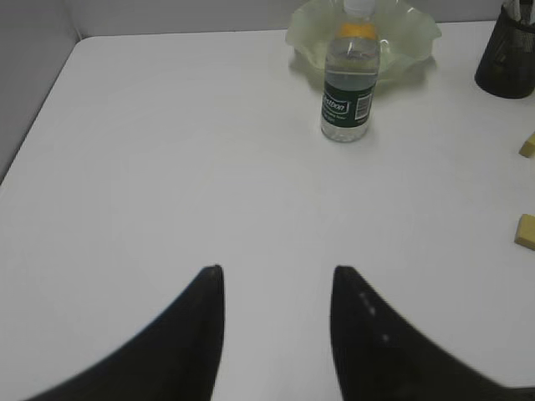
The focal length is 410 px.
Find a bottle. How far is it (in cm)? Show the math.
Location: (350, 93)
Endpoints: (325, 68), (378, 73)
Span in the image = √((378 - 325)² + (73 - 68)²) = 53 px
Actual span ≈ 5.7 cm
Depth = focal length · actual span / span in the image = 410 · 5.7 / 53 = 44.1 cm
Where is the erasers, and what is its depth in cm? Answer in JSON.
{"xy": [526, 231], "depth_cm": 40.0}
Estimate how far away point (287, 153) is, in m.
0.494
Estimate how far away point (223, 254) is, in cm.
40.0
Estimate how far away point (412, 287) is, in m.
0.372
